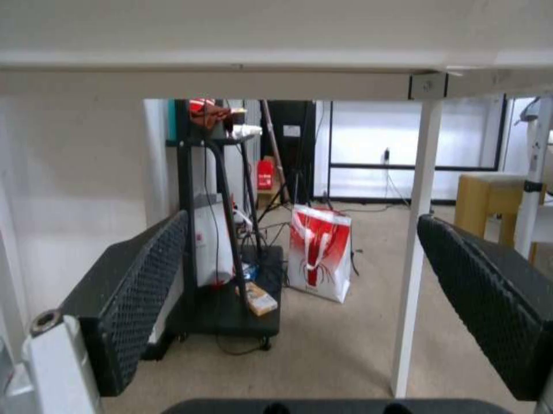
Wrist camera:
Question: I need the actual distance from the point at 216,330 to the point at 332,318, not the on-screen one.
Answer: around 0.50 m

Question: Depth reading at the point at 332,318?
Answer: around 1.23 m

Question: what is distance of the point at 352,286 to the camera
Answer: around 1.48 m

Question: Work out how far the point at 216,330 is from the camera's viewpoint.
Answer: around 1.03 m

